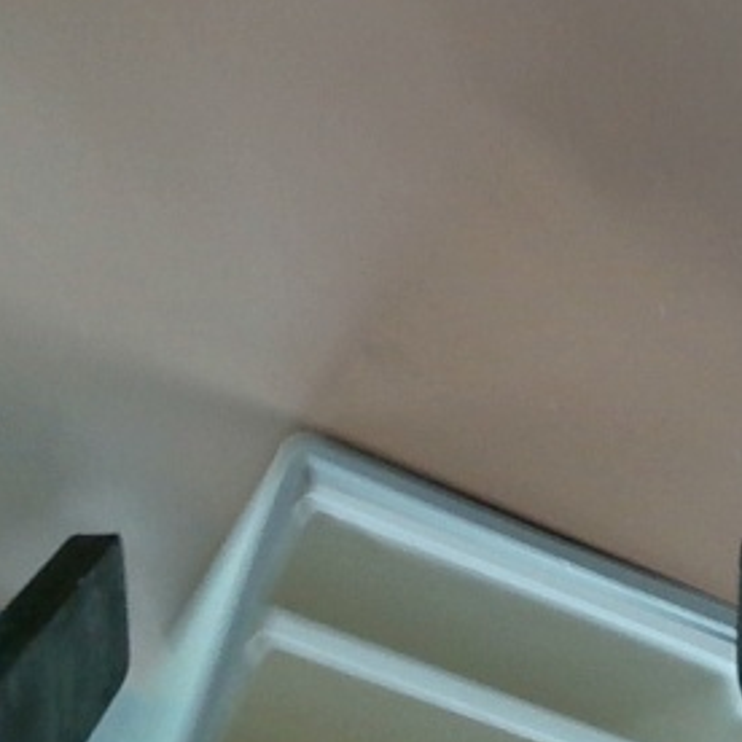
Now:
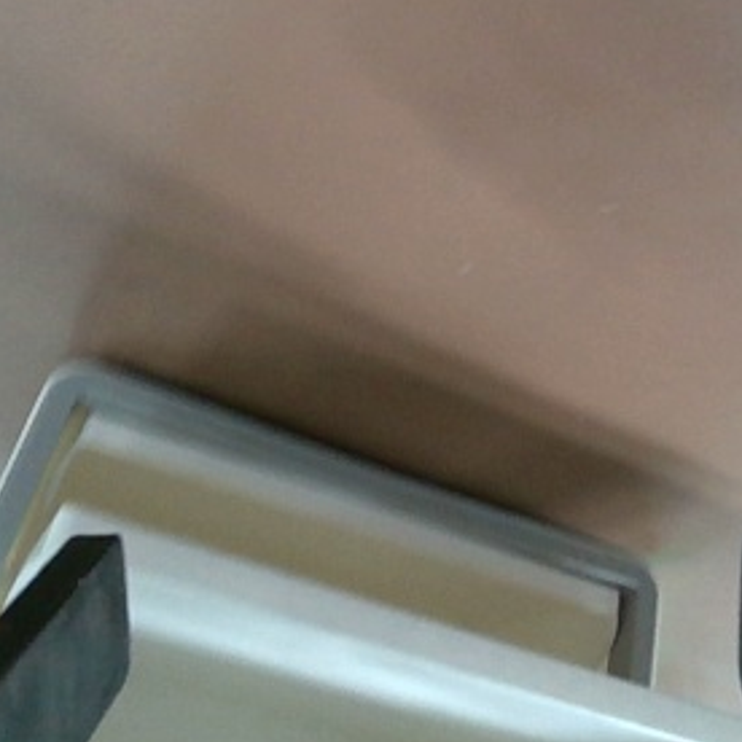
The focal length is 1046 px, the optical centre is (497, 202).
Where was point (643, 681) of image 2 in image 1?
out of view
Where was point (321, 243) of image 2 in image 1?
[548, 302]
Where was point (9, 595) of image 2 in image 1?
[264, 626]
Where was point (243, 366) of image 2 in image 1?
[446, 436]
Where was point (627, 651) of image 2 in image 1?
out of view
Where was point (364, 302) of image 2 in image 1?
[571, 356]
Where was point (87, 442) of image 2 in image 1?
[311, 507]
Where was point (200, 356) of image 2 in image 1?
[410, 429]
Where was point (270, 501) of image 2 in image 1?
[458, 565]
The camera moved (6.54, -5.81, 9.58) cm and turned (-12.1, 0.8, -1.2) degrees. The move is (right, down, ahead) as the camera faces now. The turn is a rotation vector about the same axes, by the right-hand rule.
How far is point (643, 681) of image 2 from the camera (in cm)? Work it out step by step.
In image 1: out of view, so can't triangulate
Depth by eye ≈ 46.0 cm
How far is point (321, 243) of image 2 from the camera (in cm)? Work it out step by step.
In image 1: (548, 302)
Lens distortion: small
Corrected for the turn = (548, 302) rotated by (12.1, -0.8, 1.2) degrees = (534, 81)
Shift in x = 534 - 321 = 213 px
Pixels from centre = 534 - 497 = 37 px
Depth = (focal length * move right - pixels from centre * move ahead) / shift = (1046 * 6.54 - 37 * 9.58) / 213 = (6840.84 - 354.46) / 213 = 6486.38 / 213 = 30.5 cm
